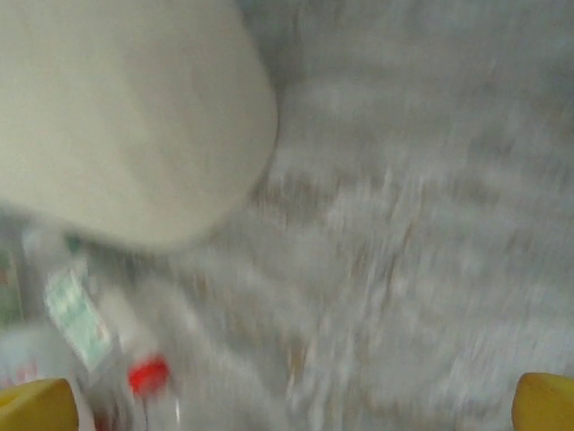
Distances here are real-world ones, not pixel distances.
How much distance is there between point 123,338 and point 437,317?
0.743ft

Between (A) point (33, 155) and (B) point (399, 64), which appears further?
(B) point (399, 64)

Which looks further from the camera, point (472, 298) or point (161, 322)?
point (161, 322)

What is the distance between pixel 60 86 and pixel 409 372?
0.267m

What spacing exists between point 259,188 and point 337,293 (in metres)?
0.116

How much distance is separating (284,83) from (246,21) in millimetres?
96

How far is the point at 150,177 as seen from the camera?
288 millimetres

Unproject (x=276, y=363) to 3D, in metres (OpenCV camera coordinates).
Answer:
(-0.008, 0.111, 0.330)

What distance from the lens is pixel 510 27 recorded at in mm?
363

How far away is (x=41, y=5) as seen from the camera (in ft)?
0.583

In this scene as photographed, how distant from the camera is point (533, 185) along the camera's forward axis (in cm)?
31.5

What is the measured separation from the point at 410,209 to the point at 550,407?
0.265 m

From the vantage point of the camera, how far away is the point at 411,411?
290mm

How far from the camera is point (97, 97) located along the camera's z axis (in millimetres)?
221

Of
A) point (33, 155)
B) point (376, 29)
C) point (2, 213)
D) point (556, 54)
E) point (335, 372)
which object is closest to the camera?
point (33, 155)

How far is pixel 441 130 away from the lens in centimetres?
35.1

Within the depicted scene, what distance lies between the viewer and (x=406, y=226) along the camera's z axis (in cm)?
33.4

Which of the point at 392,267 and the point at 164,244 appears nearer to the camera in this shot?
the point at 392,267

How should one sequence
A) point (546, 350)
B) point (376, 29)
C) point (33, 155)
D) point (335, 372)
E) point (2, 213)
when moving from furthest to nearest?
1. point (2, 213)
2. point (376, 29)
3. point (335, 372)
4. point (546, 350)
5. point (33, 155)

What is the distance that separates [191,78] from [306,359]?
208 mm

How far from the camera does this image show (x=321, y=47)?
41.7 centimetres

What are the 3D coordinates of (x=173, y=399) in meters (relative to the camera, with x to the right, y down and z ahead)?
(-0.089, 0.145, 0.346)

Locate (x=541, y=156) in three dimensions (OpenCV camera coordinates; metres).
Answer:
(0.184, -0.042, 0.320)
